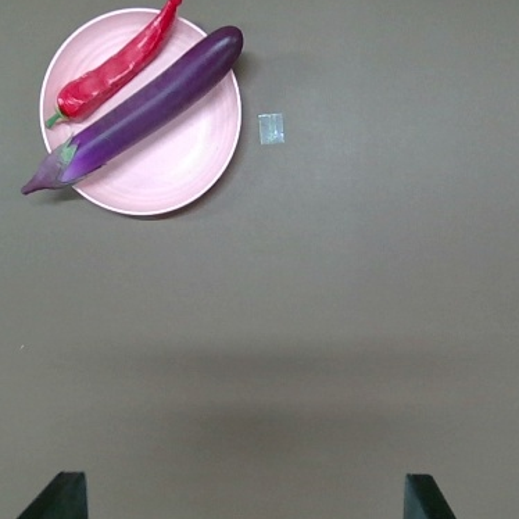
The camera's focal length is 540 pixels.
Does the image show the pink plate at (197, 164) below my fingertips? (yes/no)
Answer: no
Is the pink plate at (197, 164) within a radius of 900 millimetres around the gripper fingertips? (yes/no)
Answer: yes
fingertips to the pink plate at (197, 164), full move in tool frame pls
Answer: left 76 millimetres, up 148 millimetres, forward 395 millimetres
